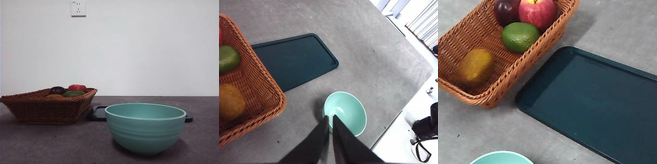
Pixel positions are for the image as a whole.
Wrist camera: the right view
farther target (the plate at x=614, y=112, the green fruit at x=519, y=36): The green fruit
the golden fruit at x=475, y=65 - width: 6.1cm
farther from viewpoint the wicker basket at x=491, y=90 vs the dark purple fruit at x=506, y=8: The dark purple fruit
